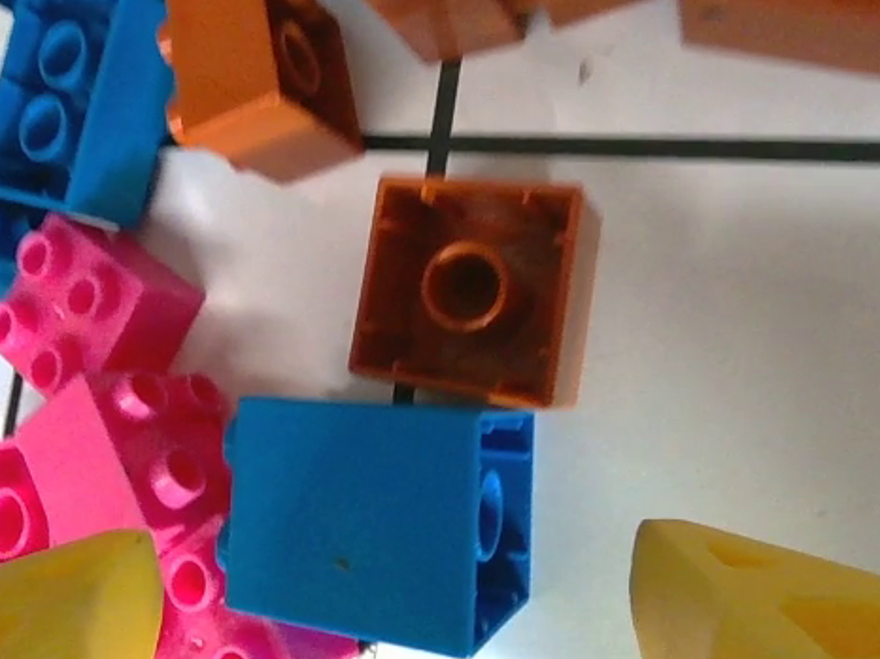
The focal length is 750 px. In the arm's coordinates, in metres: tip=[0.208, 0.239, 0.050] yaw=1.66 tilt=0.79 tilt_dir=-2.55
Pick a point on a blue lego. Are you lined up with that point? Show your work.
Blue lego: pixel (367, 520)
Where the gripper would land if it went straight down: (412, 559)
Error right in the image: about -0.006 m
Error up in the image: about 0.005 m
Image right, in the arm's axes = (cos(yaw), sin(yaw)) = (cos(1.66), sin(1.66)) = (-0.089, 0.996)
Image up, in the arm's axes = (-sin(yaw), cos(yaw)) = (-0.996, -0.089)
Move = error right * image right + error up * image up = -0.006 * (-0.089, 0.996) + 0.005 * (-0.996, -0.089) = (-0.004, -0.006) m
Goal = tip + move = (0.208, 0.239) + (-0.004, -0.006) = (0.204, 0.233) m
Length of the move = sqrt((-0.004)^2 + (-0.006)^2) = 0.007 m
Lined up (within 0.02 m)? 0.007 < 0.02, so yes
